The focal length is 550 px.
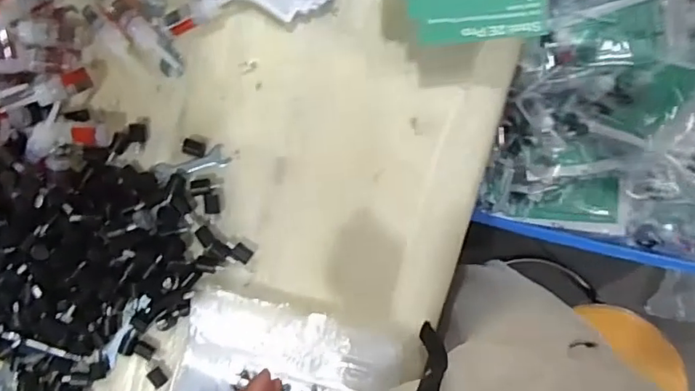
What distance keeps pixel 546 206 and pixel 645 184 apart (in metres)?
0.152

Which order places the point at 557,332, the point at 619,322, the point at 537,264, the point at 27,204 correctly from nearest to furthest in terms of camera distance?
the point at 557,332
the point at 27,204
the point at 619,322
the point at 537,264

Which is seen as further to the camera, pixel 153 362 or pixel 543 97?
pixel 543 97

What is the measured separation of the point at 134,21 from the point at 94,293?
1.059 feet

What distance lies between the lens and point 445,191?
643 millimetres

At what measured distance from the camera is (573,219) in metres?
0.979

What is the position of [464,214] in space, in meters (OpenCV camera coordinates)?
(0.135, 0.023, 0.653)

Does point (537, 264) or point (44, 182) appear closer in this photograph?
point (44, 182)

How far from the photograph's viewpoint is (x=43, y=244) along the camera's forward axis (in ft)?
1.979

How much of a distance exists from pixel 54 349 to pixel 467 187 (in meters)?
0.533

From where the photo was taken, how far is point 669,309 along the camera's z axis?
1318mm

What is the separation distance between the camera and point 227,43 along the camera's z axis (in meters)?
0.647

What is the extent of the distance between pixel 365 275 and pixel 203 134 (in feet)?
0.840

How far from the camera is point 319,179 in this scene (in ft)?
2.141

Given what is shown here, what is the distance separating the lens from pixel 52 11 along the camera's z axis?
0.662 meters

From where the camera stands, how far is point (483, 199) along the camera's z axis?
1.032 metres

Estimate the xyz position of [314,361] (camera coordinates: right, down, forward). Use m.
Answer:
(-0.039, 0.194, 0.621)

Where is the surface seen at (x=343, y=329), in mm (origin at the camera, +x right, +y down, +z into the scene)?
(-6, 158, 633)

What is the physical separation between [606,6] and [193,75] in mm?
672

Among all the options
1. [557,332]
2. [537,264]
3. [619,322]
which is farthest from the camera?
[537,264]

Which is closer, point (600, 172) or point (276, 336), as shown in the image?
point (276, 336)

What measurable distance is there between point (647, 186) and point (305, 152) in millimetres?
608

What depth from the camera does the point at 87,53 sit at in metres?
0.659
